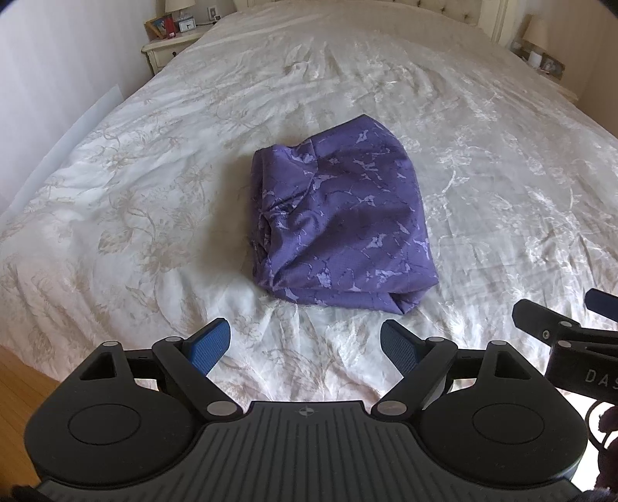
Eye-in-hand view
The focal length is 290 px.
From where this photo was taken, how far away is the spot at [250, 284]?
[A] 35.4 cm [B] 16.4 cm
A
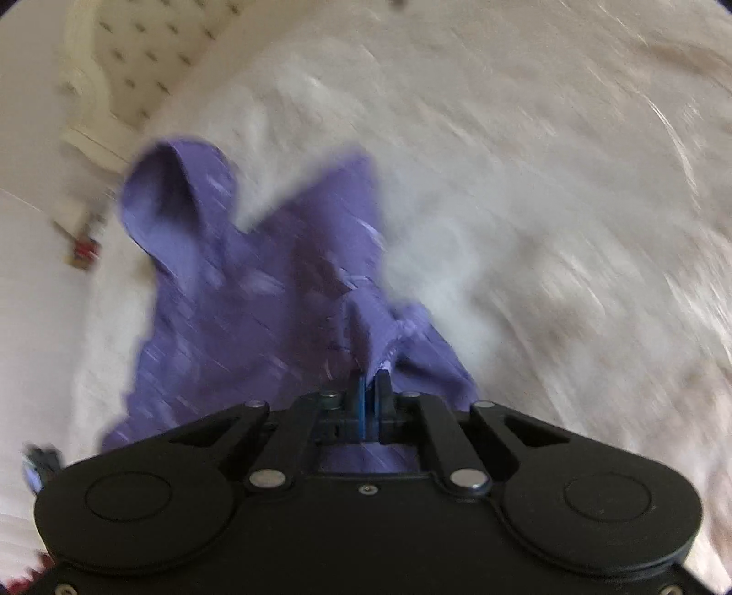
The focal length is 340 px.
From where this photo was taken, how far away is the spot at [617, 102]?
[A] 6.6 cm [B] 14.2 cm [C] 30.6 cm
B
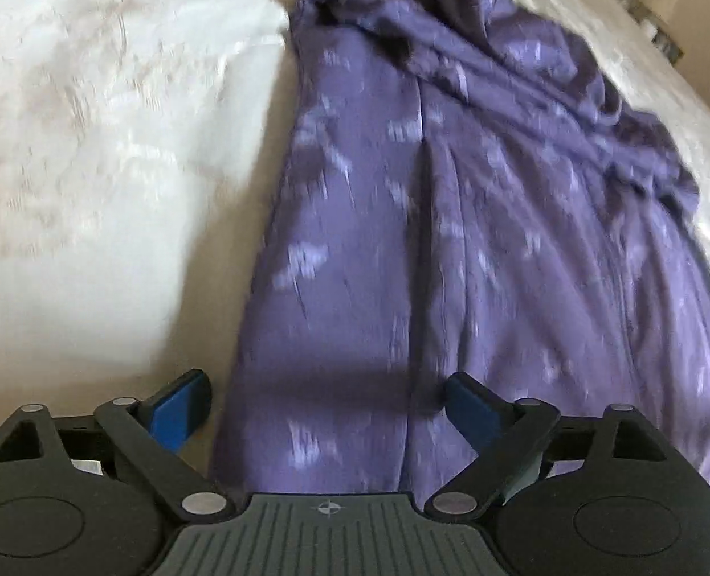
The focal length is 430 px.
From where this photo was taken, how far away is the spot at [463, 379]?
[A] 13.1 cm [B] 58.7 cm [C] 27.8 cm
A
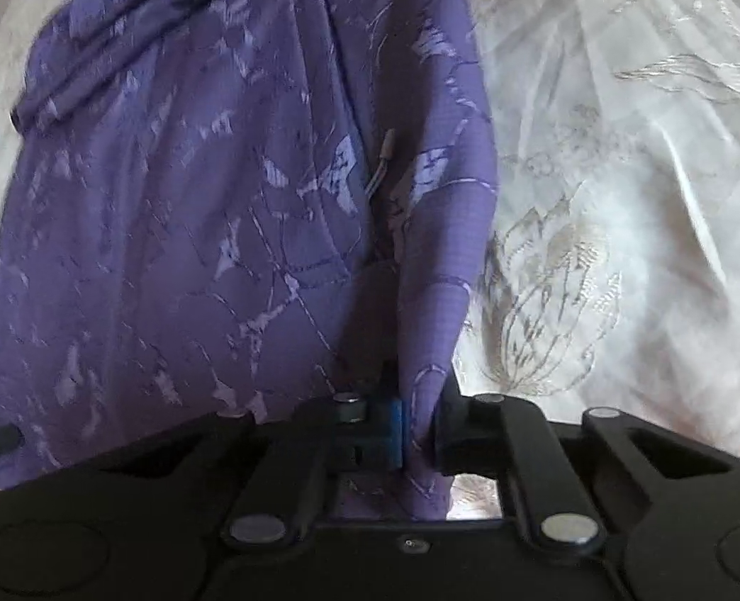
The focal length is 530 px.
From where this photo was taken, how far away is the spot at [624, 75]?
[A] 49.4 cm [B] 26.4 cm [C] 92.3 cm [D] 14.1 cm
D
